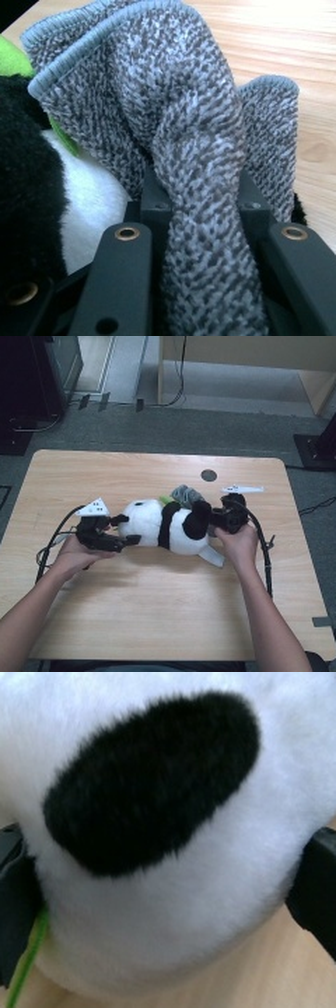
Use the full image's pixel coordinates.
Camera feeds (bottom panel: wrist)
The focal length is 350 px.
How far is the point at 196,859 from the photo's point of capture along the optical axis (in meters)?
0.079

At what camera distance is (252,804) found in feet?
0.273

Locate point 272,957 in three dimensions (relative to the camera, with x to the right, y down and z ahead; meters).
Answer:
(0.054, 0.061, 0.188)

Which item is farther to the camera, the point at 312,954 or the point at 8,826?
the point at 312,954

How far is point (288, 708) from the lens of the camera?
9.1 centimetres

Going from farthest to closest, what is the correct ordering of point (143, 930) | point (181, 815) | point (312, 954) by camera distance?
point (312, 954) > point (143, 930) > point (181, 815)

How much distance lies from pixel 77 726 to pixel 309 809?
61 mm

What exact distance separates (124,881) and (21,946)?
3.0 centimetres

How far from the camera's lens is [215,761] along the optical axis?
2.96 inches

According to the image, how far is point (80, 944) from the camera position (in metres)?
0.104

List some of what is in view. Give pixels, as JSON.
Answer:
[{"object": "green strand", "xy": [28, 953]}]

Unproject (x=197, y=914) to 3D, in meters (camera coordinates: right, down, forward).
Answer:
(0.008, 0.021, 0.100)

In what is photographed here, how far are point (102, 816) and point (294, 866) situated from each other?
0.052m

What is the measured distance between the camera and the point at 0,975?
0.070 m

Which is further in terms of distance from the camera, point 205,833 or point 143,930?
point 143,930

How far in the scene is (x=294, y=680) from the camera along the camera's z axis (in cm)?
9.5

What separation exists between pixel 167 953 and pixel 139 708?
0.069 m

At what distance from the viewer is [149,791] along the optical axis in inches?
3.45
